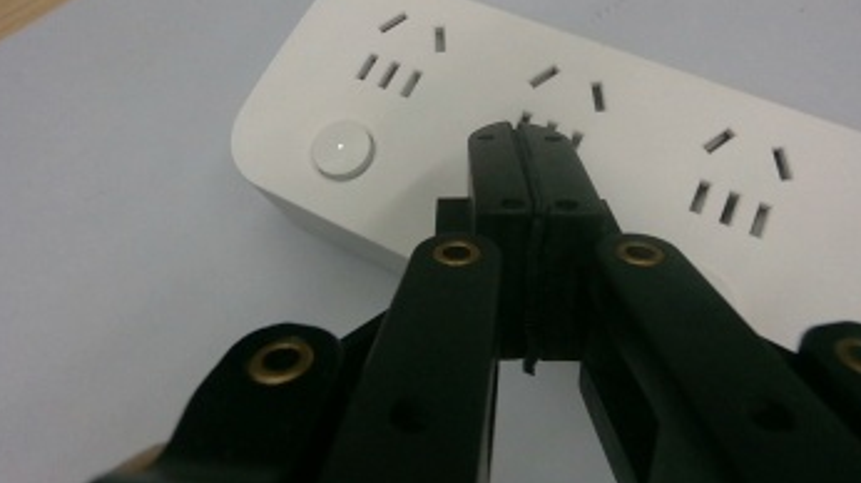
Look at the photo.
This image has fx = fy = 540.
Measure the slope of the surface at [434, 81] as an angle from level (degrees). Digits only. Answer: 1
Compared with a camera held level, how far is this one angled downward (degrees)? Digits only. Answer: 71
